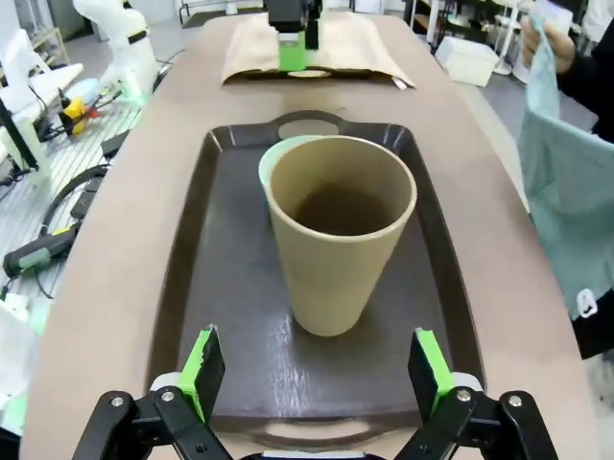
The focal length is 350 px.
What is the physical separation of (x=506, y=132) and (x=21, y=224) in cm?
248.1

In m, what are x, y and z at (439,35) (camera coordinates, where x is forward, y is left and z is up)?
(2.550, -1.129, 1.776)

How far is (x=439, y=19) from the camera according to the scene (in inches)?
97.07

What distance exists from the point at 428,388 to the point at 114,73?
1.024 meters

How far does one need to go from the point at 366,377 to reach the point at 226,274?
6.59 inches

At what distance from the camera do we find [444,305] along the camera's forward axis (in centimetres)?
31.7

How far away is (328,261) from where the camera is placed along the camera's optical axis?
0.614 feet

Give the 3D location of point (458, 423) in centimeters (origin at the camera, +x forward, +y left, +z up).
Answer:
(8.0, -4.0, -5.1)

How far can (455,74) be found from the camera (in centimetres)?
234.2

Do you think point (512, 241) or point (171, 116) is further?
point (171, 116)

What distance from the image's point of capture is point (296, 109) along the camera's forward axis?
1.764ft

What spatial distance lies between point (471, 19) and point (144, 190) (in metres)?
3.064

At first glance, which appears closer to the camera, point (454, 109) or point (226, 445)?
point (226, 445)

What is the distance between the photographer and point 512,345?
11.68 inches

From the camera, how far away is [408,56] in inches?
27.39

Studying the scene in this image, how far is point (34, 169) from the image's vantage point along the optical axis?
579 millimetres

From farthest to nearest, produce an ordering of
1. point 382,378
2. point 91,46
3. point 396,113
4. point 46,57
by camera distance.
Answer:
point 91,46 → point 46,57 → point 396,113 → point 382,378

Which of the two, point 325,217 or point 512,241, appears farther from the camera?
point 512,241

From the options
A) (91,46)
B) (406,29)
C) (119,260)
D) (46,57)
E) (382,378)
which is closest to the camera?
(382,378)

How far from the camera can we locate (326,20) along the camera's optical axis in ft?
2.661

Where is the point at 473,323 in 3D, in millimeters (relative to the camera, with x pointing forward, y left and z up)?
(285, -147, -77)

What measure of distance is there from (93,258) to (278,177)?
0.288 m

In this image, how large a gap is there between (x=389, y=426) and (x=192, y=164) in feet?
1.312
